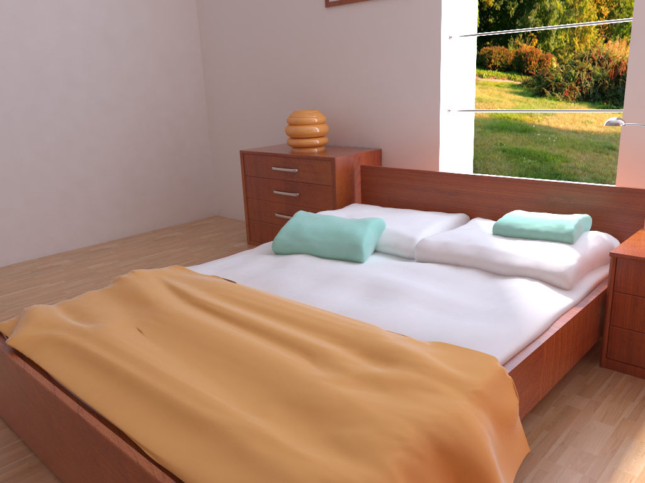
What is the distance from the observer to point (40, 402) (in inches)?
57.8

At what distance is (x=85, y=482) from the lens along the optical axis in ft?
4.47

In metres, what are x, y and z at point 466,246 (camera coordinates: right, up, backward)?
(0.55, -0.02, -2.14)

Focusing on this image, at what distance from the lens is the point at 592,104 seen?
4351mm

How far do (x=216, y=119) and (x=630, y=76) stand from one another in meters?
2.88

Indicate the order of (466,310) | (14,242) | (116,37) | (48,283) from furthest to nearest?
1. (116,37)
2. (14,242)
3. (48,283)
4. (466,310)

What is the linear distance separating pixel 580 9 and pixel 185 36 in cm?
298

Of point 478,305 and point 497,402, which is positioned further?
point 478,305

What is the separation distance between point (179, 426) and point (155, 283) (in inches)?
35.7

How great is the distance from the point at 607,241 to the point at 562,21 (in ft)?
9.51

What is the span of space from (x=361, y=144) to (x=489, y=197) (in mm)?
1016

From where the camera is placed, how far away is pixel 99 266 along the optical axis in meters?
3.36

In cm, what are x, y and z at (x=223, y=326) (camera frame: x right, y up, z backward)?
(-29, -25, -162)

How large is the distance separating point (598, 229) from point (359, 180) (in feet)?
4.29

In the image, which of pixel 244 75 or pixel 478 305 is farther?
pixel 244 75

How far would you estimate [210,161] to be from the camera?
175 inches

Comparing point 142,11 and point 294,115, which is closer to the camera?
point 294,115

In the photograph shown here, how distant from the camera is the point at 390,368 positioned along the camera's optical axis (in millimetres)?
1342

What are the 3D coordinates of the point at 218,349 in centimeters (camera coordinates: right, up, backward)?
(-28, -29, -149)

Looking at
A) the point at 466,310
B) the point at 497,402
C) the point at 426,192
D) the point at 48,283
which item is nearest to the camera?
the point at 497,402

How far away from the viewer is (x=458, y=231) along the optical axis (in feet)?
7.52

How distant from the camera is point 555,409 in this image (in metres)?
1.74

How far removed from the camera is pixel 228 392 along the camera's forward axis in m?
1.31
